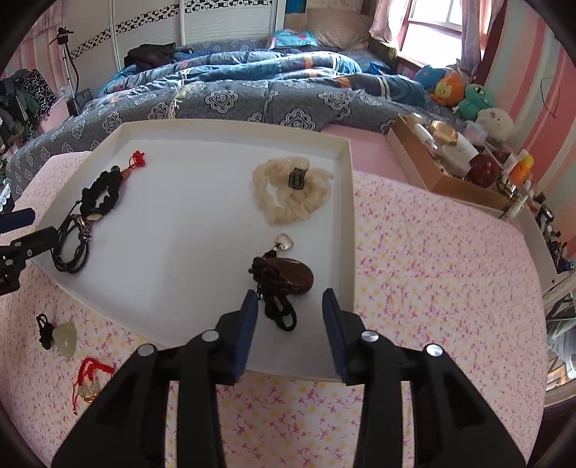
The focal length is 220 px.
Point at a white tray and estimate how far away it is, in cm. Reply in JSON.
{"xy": [172, 254], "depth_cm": 16.8}
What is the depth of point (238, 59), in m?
0.921
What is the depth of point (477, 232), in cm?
22.2
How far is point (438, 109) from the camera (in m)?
0.711
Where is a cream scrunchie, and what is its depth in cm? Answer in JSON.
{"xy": [298, 203], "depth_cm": 19.6}
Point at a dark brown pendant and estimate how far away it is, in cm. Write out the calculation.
Pixel: (298, 277)
Edge pixels: (282, 257), (308, 290)
Apparent span = sqrt((308 - 282)^2 + (290 - 257)^2) = 42 px
Physical span ≈ 2.9 cm
Distance = focal length * physical span / apparent span = 220 * 2.9 / 42 = 15.2 cm
